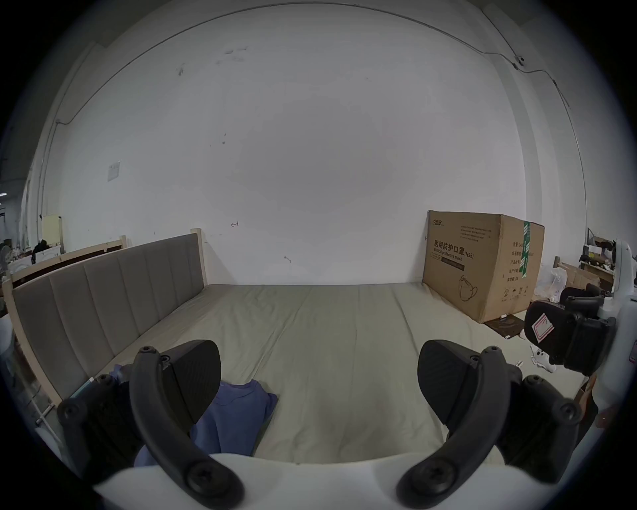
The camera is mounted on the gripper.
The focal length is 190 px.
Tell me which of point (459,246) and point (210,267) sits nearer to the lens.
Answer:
point (459,246)
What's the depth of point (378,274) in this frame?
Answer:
118.5 cm
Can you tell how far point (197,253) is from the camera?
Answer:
102.7 cm
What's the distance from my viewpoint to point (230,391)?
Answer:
37.1 cm
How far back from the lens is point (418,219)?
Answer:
111.7 cm
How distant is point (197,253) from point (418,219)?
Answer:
143.3 cm
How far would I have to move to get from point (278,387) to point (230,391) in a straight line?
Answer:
13.0 cm
